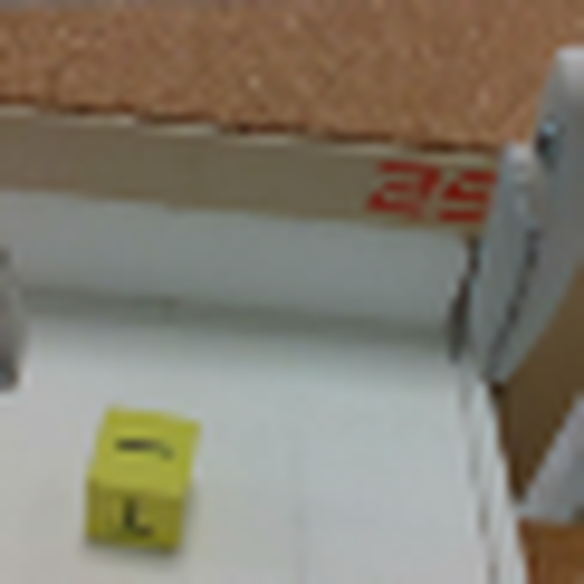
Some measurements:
[request] the spot at 196,521 further than 200 millimetres from cam
[reply] Yes.
[request] is the camera less than 800 millimetres away from the spot at 14,129
[reply] Yes.
[request] Of the spot at 138,569 and the spot at 330,349, which has the smaller depth?
[reply] The spot at 138,569.
[request] Could you work out the distance between the yellow block @ 138,493 and the spot at 282,244? A rough figure will do. Write numbers in words.
[reply] One hundred thirty-five millimetres.
[request] More than 200 millimetres between the camera and the yellow block @ 138,493?
[reply] Yes.
